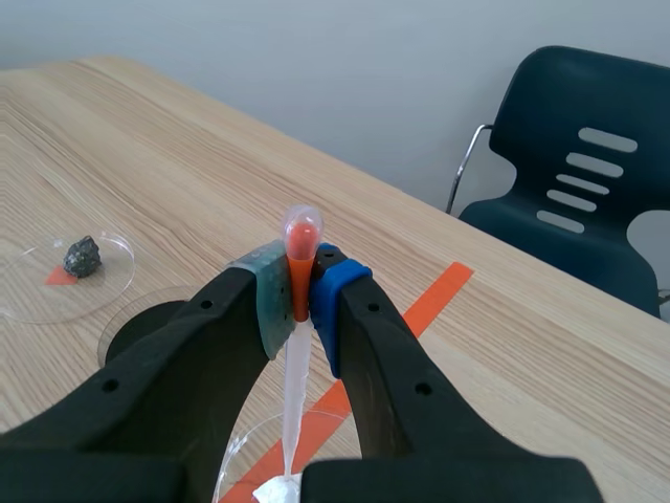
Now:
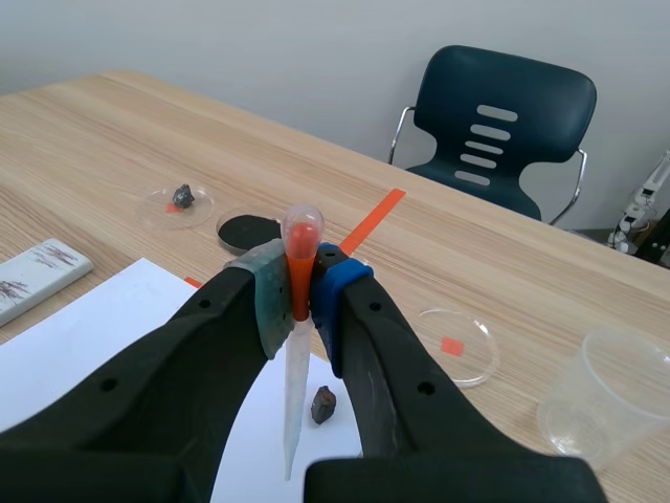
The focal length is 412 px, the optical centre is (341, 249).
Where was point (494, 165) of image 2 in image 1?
[594, 207]
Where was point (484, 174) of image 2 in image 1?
[577, 218]
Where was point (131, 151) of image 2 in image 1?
[56, 168]
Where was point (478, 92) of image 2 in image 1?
[584, 111]
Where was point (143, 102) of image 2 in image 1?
[117, 98]
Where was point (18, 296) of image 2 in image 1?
out of view
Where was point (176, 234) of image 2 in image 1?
[37, 333]
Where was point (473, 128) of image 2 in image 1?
[571, 158]
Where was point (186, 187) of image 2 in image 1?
[88, 242]
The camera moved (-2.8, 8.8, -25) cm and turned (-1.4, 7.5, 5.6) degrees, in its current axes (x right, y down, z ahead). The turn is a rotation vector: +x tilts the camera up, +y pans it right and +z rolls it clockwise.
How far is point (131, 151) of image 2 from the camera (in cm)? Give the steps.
In image 1: (56, 168)
Lens distortion: small
With the camera's turn undone = (56, 168) rotated by (1.4, -7.5, -5.6) degrees = (-42, 182)
Shift in x = -42 - 131 = -173 px
Pixels from centre = -42 - 341 = -383 px
Depth = (focal length · move right - pixels from centre · move ahead) / shift = (412 · (-2.8) - (-383) · (-25)) / (-173) = (-1153.6 - 9575) / (-173) = -10728.6 / (-173) = 62.0 cm
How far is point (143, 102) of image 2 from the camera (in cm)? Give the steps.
In image 1: (117, 98)
Lens distortion: small
With the camera's turn undone = (117, 98) rotated by (1.4, -7.5, -5.6) degrees = (23, 100)
Shift in x = 23 - 143 = -120 px
Pixels from centre = 23 - 341 = -318 px
Depth = (focal length · move right - pixels from centre · move ahead) / shift = (412 · (-2.8) - (-318) · (-25)) / (-120) = (-1153.6 - 7950) / (-120) = -9103.6 / (-120) = 75.9 cm
